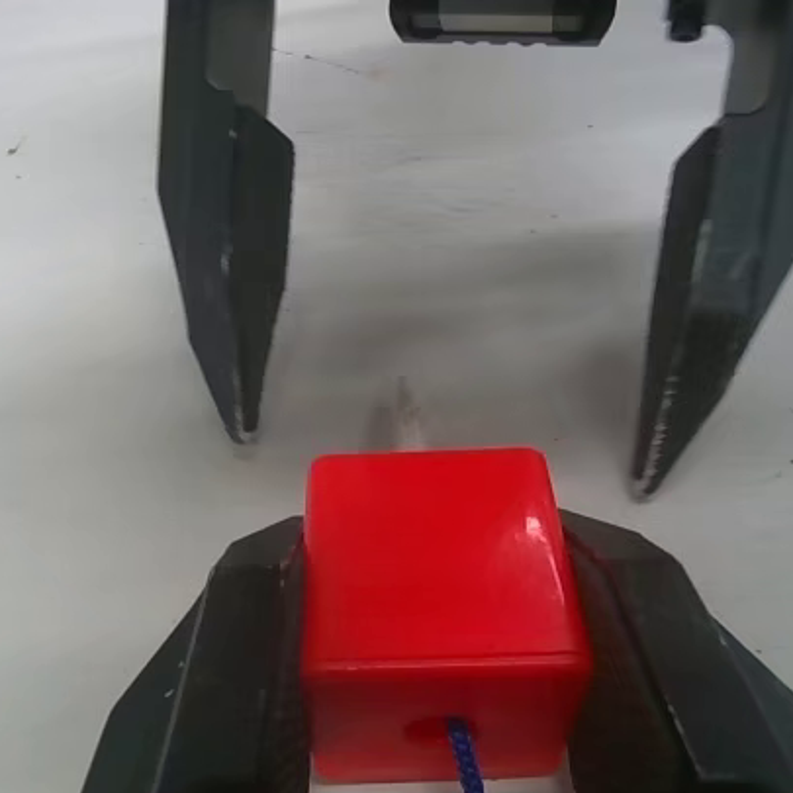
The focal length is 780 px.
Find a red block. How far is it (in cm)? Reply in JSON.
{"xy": [443, 604], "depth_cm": 7.8}
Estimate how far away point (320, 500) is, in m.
0.088
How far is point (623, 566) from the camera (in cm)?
7.6
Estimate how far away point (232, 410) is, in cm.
11.6
